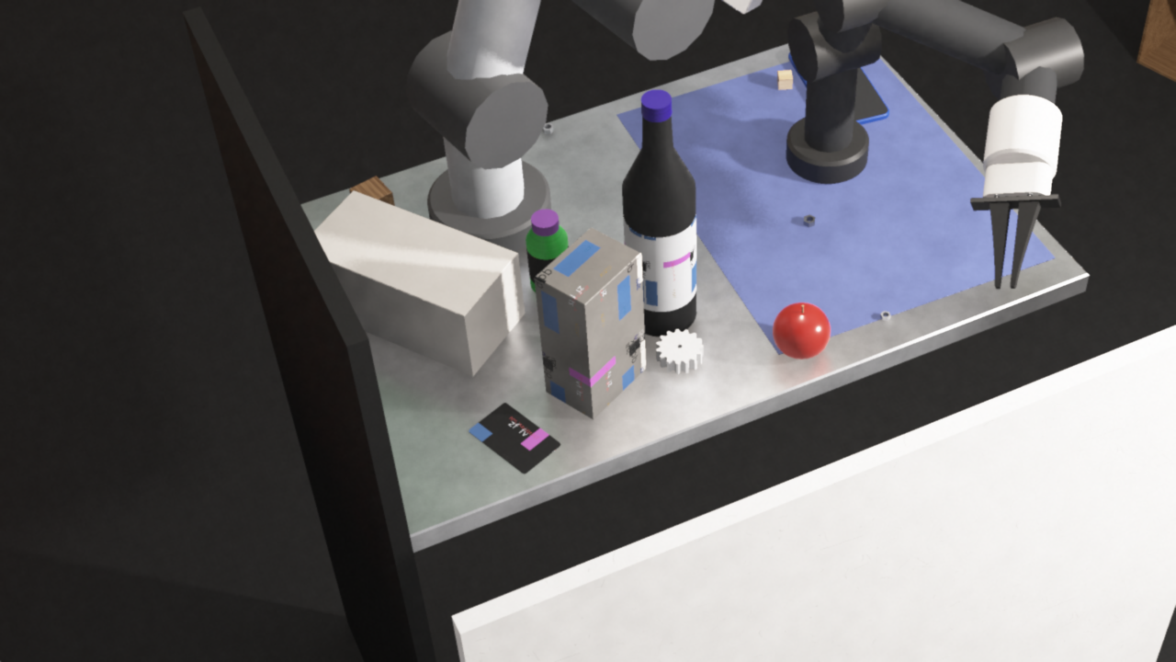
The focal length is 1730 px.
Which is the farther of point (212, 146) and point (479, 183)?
point (212, 146)

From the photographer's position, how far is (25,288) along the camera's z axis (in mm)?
3226

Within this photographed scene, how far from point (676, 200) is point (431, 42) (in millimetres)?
350

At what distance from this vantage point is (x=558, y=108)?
3505 mm

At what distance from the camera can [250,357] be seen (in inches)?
121.12

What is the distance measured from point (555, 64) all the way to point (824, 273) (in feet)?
5.801

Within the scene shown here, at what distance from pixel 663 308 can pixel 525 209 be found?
0.234 m

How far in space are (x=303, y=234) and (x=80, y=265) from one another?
181.4cm

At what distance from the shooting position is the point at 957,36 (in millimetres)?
1826

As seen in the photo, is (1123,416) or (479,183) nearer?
(1123,416)

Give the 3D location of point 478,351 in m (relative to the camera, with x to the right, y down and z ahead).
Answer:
(-0.117, 0.022, 1.848)

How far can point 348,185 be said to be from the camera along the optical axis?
133.00 inches

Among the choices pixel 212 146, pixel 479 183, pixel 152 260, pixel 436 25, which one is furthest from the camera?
pixel 436 25

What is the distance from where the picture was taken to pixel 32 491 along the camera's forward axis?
2.891m

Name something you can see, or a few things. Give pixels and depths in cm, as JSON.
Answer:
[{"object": "gear", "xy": [679, 351], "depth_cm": 184.7}, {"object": "card", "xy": [514, 438], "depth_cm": 179.7}]

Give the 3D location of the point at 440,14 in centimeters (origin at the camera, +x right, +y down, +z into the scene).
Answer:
(-31.9, -68.6, 374.5)

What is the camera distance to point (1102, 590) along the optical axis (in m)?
1.899

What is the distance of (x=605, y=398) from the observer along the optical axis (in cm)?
180.9
